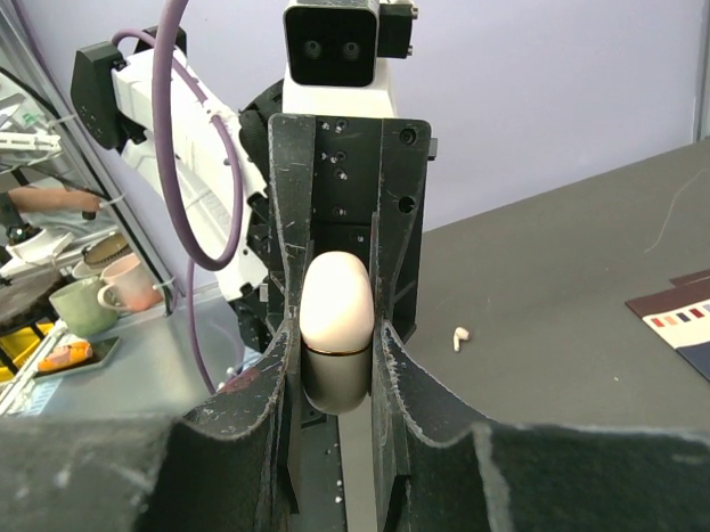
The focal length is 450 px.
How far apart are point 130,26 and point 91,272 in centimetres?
48.8

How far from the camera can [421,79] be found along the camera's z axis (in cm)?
70.8

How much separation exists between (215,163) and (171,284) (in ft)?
1.69

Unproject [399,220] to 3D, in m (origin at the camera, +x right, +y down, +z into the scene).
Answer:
(0.019, -0.019, 0.188)

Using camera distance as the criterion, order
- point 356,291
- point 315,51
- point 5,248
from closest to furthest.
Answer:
point 356,291
point 315,51
point 5,248

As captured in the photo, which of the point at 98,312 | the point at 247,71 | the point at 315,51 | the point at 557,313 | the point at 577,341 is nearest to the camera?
the point at 315,51

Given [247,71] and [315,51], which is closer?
[315,51]

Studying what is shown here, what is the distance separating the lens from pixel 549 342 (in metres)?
0.50

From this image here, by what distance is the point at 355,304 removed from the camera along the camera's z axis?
4.97 inches

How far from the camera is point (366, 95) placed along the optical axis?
0.22m

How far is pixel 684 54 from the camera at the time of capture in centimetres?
72.8

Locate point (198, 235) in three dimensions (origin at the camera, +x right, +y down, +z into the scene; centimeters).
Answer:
(-16.9, -3.3, 48.2)

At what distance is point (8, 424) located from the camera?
0.109 ft

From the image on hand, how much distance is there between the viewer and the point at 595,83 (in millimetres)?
737

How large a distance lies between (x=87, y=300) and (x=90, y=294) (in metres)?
0.01

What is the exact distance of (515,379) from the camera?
1.540ft

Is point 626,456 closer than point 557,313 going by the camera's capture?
Yes

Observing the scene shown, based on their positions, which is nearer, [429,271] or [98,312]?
[429,271]

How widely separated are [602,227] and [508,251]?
135mm

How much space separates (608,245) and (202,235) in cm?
52.4

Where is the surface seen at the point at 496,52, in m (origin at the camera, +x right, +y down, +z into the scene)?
(0.222, -0.335, 0.699)

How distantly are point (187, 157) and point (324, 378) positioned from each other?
0.32 metres

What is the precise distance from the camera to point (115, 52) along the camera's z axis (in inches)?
14.58
